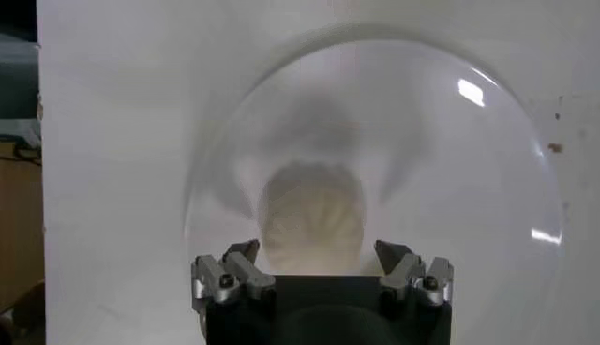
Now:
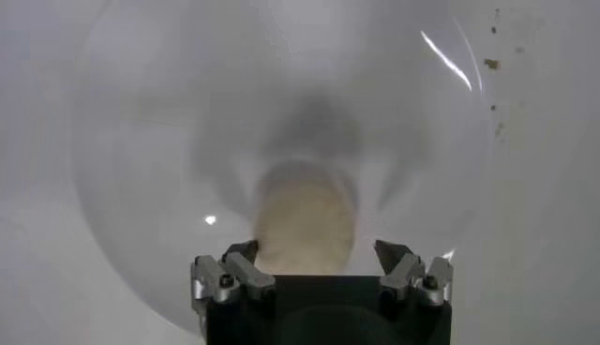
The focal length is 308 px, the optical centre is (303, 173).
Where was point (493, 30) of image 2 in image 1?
[556, 116]
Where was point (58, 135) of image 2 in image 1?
[170, 235]
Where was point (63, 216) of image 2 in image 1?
[174, 306]
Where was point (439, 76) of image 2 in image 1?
[508, 165]
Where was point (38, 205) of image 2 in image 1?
[153, 298]
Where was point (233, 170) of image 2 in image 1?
[323, 259]
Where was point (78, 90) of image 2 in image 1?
[192, 199]
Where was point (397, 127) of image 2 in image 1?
[470, 212]
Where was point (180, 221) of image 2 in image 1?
hidden
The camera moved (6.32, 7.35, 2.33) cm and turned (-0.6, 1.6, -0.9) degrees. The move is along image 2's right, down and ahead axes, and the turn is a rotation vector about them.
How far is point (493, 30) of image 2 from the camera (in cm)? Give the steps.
In image 1: (556, 116)
Lens distortion: small
Corrected for the turn = (556, 116) rotated by (0.6, -1.6, 0.9) degrees = (543, 118)
Disparity in y = 118 - 30 = 88 px
Pixels from centre = 118 - 173 = -55 px
Depth = (focal length × move down - pixels from centre × move ahead) / disparity = (308 × 7.35 - (-55) × 2.33) / 88 = (2263.8 - (-128.15)) / 88 = 2391.95 / 88 = 27.2 cm
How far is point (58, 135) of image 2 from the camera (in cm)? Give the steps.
In image 1: (170, 235)
Lens distortion: small
Corrected for the turn = (170, 235) rotated by (0.6, -1.6, 0.9) degrees = (159, 230)
Disparity in x = 159 - 58 = 101 px
Pixels from centre = 159 - 303 = -144 px
Depth = (focal length × move right - pixels from centre × move ahead) / disparity = (308 × 6.32 - (-144) × 2.33) / 101 = (1946.56 - (-335.52)) / 101 = 2282.08 / 101 = 22.6 cm
